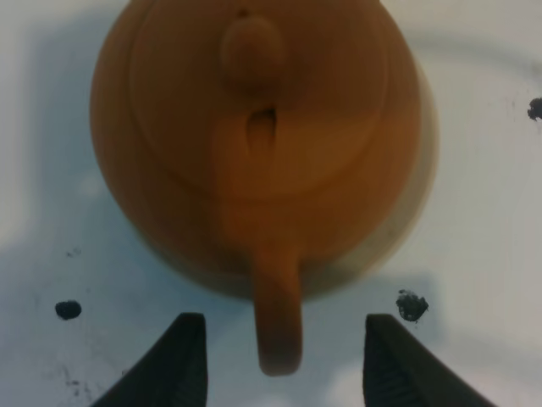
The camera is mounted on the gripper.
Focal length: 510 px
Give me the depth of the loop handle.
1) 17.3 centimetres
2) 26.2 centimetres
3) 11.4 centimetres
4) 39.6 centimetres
3

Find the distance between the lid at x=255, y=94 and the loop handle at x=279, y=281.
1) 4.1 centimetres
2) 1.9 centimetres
1

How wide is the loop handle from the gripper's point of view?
1.0 centimetres

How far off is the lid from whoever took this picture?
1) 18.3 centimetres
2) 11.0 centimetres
2

